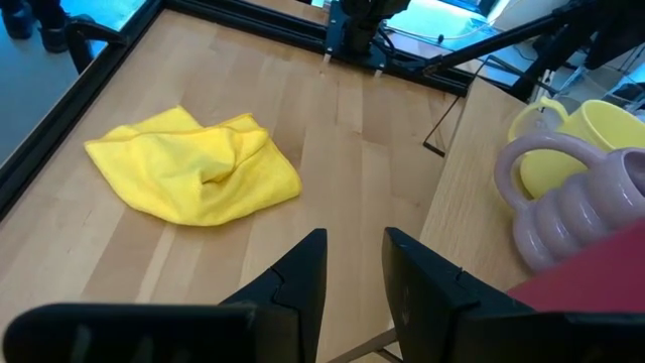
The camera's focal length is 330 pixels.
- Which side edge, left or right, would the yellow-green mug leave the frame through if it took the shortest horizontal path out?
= right
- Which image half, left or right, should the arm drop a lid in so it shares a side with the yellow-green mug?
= right
